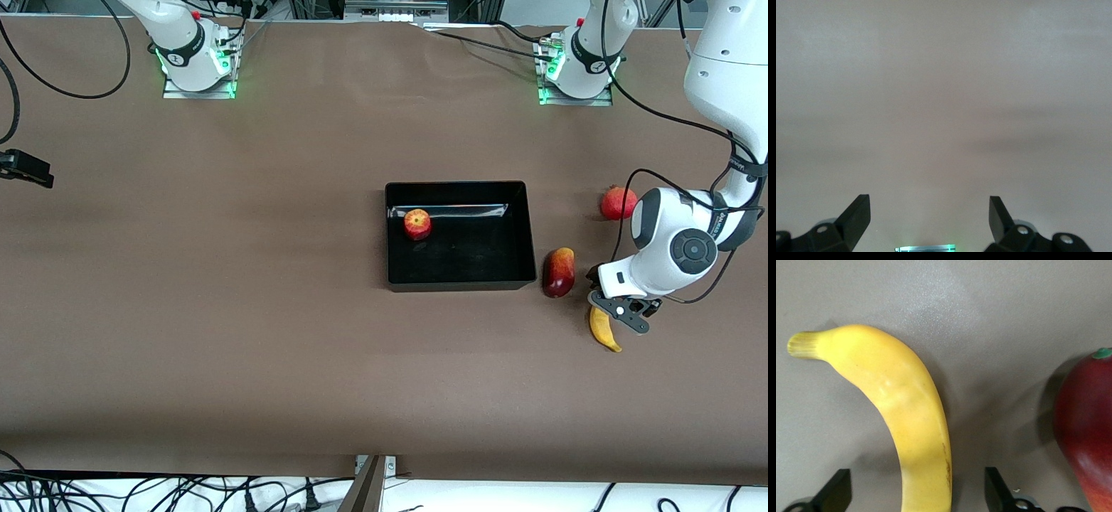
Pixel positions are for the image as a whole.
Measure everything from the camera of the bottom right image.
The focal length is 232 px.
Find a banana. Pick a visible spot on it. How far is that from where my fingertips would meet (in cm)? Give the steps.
Where the fingertips would meet: at (919, 473), depth ≈ 16.4 cm
Banana: at (913, 437), depth ≈ 13.1 cm
Forward = object depth - fingertip depth = 13.1 - 16.4 = -3.3 cm
Right of the fingertips ≈ -0.1 cm
Down from the fingertips ≈ -3.3 cm
Distance = √(forward² + right² + down²) = √((-3.3)² + (-0.1)² + (-3.3)²) = 4.7 cm
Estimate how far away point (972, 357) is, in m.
0.156
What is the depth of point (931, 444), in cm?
13.2
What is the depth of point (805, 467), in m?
0.175
